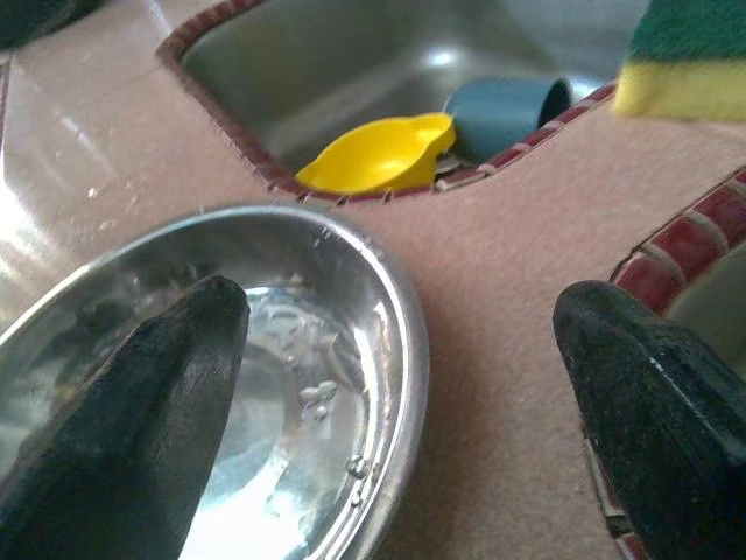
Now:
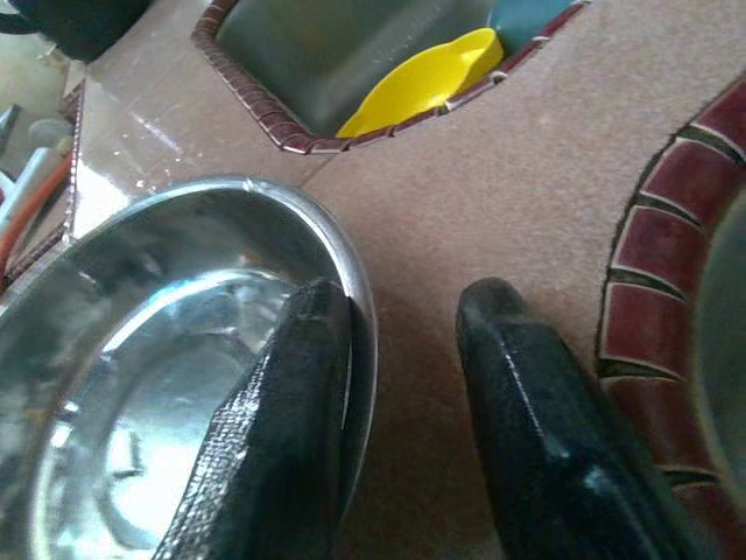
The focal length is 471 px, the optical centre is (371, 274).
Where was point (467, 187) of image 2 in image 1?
[464, 261]
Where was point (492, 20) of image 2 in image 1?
[449, 106]
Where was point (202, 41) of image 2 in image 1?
[168, 60]
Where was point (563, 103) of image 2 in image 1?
[545, 205]
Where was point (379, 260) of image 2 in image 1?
hidden
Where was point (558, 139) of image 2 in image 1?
[543, 235]
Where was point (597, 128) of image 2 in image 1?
[574, 232]
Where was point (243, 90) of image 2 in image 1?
[221, 121]
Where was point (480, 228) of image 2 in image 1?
[477, 298]
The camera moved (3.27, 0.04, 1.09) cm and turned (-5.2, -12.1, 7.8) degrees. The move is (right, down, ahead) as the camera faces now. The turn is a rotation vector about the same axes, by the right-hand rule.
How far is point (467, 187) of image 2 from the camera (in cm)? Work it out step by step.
In image 1: (464, 261)
Lens distortion: small
Corrected for the turn = (464, 261) rotated by (5.2, 12.1, -7.8) degrees = (569, 195)
Shift in x = 569 − 467 = 102 px
Pixels from centre = 569 − 371 = 198 px
Depth = (focal length × move right − pixels from centre × move ahead) ÷ shift = (471 × 3.27 − 198 × 1.09) ÷ 102 = (1540.17 − 215.82) ÷ 102 = 1324.35 ÷ 102 = 13.0 cm
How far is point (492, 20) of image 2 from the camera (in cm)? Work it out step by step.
In image 1: (449, 106)
Lens distortion: small
Corrected for the turn = (449, 106) rotated by (5.2, 12.1, -7.8) degrees = (532, 28)
Shift in x = 532 − 492 = 40 px
Pixels from centre = 532 − 371 = 161 px
Depth = (focal length × move right − pixels from centre × move ahead) ÷ shift = (471 × 3.27 − 161 × 1.09) ÷ 40 = (1540.17 − 175.49) ÷ 40 = 1364.68 ÷ 40 = 34.1 cm
